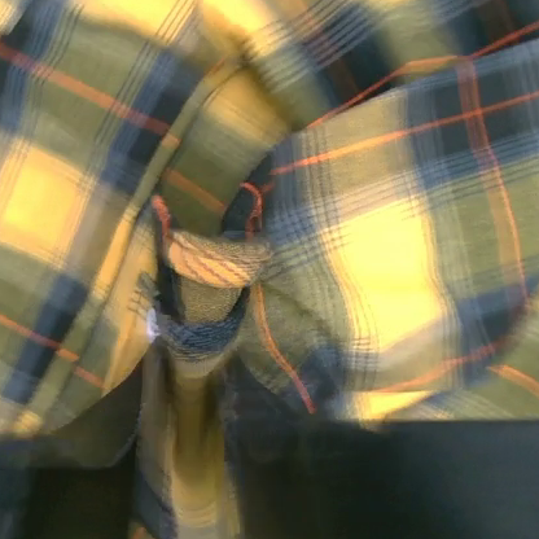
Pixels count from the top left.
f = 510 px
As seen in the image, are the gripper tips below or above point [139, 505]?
Above.
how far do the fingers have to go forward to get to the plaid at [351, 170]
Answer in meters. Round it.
0.11 meters.
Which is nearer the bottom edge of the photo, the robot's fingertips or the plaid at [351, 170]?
The robot's fingertips.
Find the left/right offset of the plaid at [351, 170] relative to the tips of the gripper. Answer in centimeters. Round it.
7 centimeters to the right.
